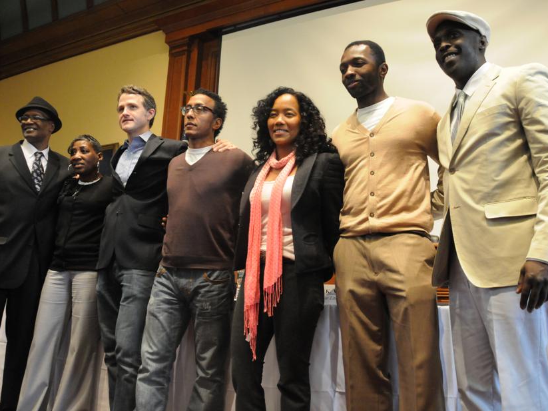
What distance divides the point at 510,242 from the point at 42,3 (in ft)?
22.4

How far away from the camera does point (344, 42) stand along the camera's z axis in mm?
4594

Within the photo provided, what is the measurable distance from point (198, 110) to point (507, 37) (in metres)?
2.74

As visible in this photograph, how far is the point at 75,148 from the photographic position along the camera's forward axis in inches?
114

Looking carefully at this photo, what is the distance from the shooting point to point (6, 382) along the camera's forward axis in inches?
98.7

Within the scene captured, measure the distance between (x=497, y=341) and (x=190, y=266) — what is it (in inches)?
48.8

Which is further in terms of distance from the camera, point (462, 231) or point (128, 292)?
point (128, 292)

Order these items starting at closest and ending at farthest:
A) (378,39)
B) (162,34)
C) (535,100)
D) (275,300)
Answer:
(535,100), (275,300), (378,39), (162,34)

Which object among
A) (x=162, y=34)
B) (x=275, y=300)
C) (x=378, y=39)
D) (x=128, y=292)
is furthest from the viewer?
(x=162, y=34)

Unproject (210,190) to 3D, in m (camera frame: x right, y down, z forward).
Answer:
(-0.29, -0.07, 2.29)

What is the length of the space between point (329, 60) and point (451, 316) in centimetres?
341

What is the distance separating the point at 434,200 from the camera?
2.00 metres

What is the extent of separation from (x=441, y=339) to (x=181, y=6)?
15.7ft

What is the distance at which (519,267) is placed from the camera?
142 centimetres

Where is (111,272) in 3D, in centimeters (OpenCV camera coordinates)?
(-78, 32, 242)

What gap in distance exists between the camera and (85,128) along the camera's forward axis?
20.2ft

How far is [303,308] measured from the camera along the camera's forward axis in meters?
1.85

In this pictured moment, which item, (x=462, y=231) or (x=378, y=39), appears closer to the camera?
(x=462, y=231)

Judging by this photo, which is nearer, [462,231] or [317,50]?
[462,231]

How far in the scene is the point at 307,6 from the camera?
482 centimetres

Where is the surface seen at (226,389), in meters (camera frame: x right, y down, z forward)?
(-0.21, 0.80, 2.21)

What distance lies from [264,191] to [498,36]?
2880 mm

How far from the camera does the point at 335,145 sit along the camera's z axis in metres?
2.10
